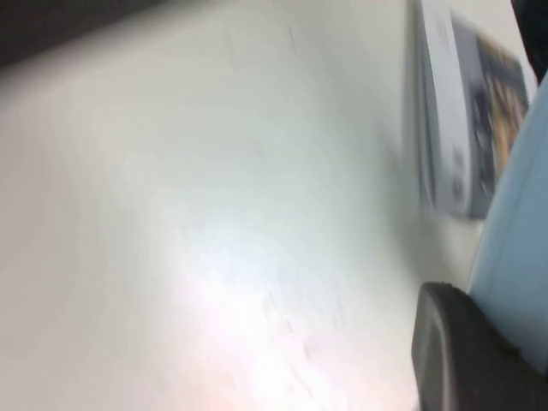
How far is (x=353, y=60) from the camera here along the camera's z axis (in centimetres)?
37.7

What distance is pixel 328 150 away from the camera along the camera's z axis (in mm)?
344

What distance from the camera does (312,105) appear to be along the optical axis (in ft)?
1.140
